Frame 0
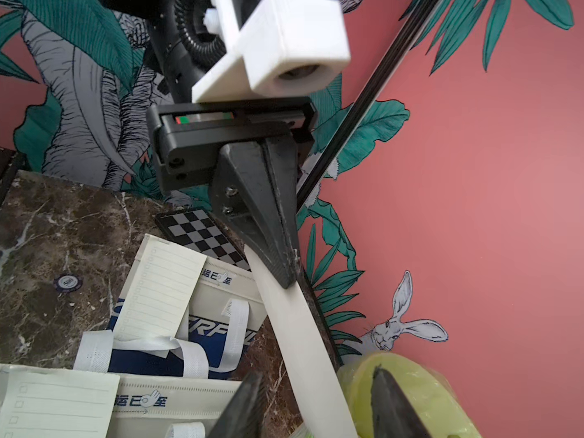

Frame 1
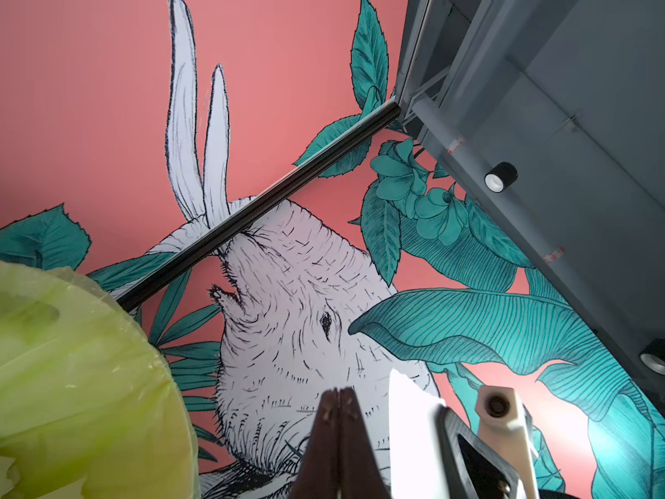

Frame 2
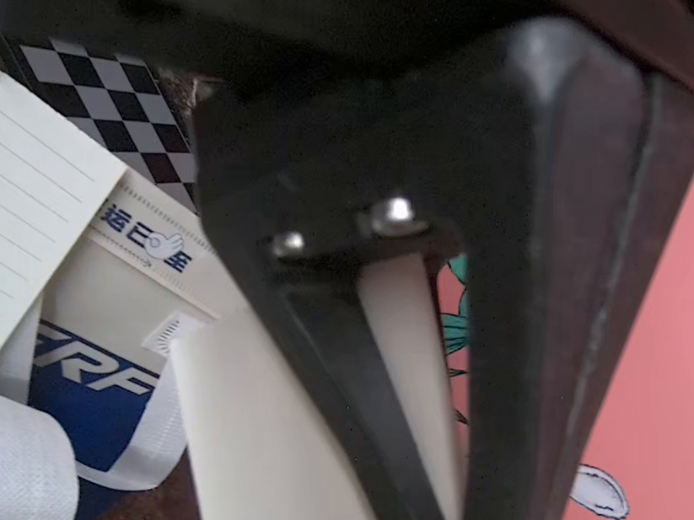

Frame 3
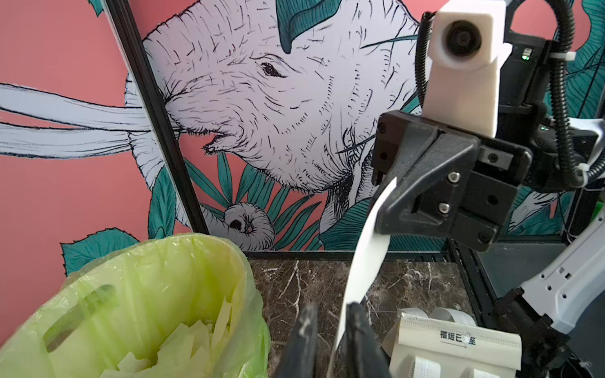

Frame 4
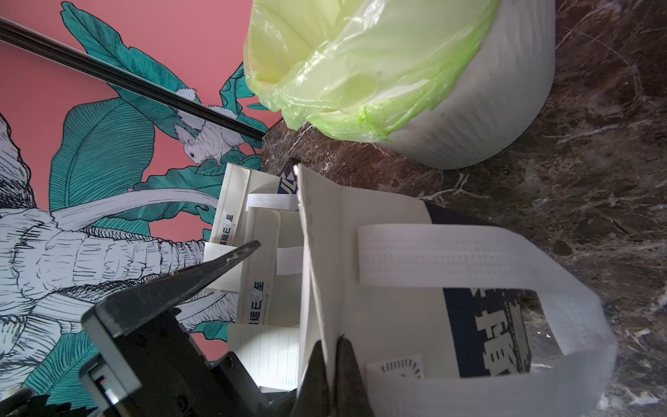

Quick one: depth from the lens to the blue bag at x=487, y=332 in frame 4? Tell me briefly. It's 0.137 m away.
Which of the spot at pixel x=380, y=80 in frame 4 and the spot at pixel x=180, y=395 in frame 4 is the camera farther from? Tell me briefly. The spot at pixel x=380, y=80 in frame 4 is farther.
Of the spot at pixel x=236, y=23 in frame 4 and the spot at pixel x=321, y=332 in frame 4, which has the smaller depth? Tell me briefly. The spot at pixel x=321, y=332 in frame 4.
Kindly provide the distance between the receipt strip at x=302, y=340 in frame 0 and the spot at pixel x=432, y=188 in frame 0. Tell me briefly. Roughly 0.611 m.
